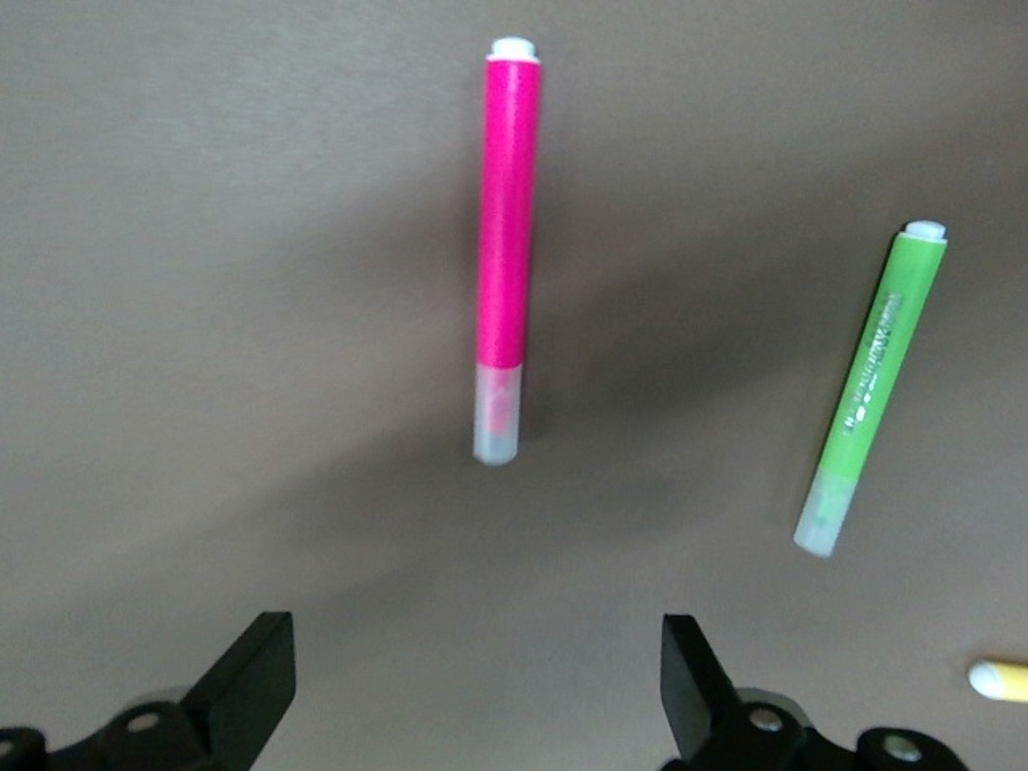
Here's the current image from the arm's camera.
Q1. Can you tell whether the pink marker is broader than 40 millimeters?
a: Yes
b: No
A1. b: No

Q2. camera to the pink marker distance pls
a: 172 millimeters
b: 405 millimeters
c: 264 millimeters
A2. a: 172 millimeters

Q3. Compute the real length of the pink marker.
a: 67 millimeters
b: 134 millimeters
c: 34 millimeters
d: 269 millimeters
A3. b: 134 millimeters

